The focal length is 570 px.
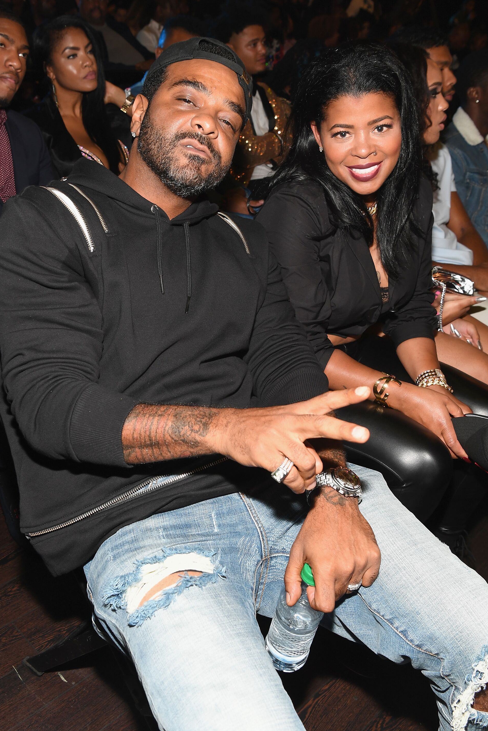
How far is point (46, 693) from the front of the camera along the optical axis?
56.5 inches

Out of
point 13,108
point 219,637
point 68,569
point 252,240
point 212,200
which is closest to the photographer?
point 219,637

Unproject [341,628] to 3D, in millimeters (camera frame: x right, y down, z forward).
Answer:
(206, 559, 1204)

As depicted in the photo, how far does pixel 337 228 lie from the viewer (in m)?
1.67

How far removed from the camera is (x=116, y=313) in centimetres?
114

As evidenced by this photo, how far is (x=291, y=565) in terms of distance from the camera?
111 centimetres

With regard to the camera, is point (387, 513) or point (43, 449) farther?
point (387, 513)

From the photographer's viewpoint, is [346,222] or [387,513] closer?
[387,513]

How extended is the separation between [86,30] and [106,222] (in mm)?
2325

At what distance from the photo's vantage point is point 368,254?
171 cm

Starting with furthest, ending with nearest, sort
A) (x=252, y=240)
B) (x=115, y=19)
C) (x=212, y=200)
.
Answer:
(x=115, y=19) → (x=212, y=200) → (x=252, y=240)

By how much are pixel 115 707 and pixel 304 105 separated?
5.74 ft

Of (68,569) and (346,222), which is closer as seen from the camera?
(68,569)

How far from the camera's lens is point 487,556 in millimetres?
1926

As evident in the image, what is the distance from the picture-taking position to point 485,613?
3.31ft

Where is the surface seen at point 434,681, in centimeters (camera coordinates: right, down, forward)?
(36, 60, 107)

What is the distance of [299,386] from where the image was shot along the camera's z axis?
4.27 ft

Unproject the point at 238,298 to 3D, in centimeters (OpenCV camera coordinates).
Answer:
(-1, -15, 131)

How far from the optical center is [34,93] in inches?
132

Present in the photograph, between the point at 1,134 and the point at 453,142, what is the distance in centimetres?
222

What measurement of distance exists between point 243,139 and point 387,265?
1457mm

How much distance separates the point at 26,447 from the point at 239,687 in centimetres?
58

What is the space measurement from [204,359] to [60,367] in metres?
0.33
